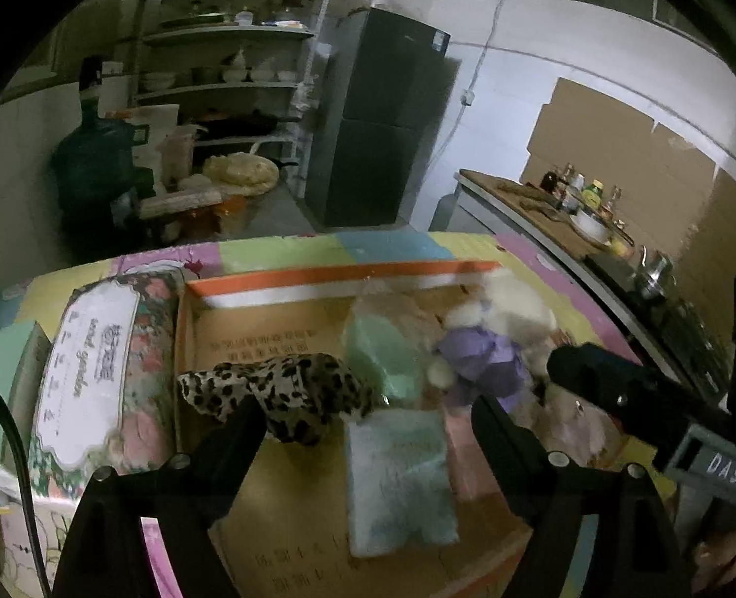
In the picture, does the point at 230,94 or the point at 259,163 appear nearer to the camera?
the point at 259,163

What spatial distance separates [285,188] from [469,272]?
1020 mm

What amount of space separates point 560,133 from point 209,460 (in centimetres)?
164.5

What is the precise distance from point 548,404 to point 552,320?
0.06 meters

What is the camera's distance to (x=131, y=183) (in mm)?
610

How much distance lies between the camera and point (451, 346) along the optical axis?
16.5cm

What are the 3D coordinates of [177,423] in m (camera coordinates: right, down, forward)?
(-0.090, 0.057, 0.113)

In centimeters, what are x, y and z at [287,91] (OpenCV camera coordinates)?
(-50.9, -133.1, 154.9)

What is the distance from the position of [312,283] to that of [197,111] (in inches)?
73.21

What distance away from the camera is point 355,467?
0.405 ft

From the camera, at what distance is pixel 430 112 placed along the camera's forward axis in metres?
1.69

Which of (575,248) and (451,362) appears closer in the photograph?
(451,362)

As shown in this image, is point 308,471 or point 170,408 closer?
point 170,408

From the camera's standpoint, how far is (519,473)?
6.6cm

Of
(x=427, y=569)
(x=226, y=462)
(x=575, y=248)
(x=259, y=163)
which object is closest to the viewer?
(x=226, y=462)

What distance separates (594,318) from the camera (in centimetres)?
33.7

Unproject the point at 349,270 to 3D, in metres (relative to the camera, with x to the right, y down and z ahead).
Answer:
(-0.015, -0.022, 0.239)

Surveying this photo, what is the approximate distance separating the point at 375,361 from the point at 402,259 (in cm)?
19.3

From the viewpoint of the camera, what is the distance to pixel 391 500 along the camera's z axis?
113 mm

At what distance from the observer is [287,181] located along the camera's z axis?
190.3cm

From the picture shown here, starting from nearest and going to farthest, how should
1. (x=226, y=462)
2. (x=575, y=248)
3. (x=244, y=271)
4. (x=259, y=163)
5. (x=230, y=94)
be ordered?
(x=226, y=462)
(x=244, y=271)
(x=575, y=248)
(x=259, y=163)
(x=230, y=94)

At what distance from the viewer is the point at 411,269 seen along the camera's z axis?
264mm

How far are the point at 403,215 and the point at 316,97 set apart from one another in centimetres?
110.3
